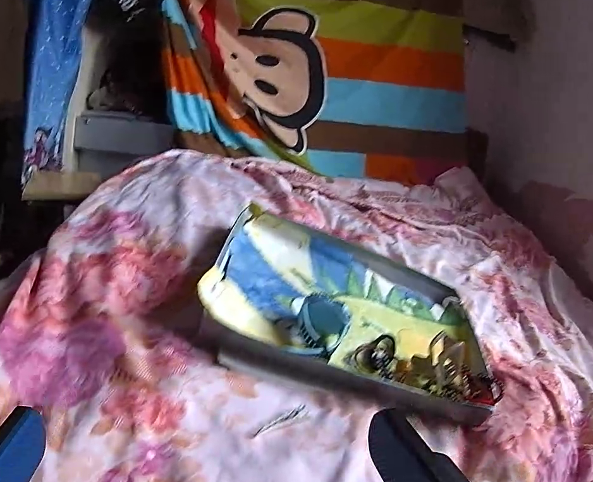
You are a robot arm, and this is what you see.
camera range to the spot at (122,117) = 4.3 feet
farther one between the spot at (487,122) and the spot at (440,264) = the spot at (487,122)
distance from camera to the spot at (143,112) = 4.3 feet
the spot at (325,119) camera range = 5.7 feet
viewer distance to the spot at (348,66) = 5.5 feet
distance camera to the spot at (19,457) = 0.2 feet
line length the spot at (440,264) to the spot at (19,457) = 3.2 feet
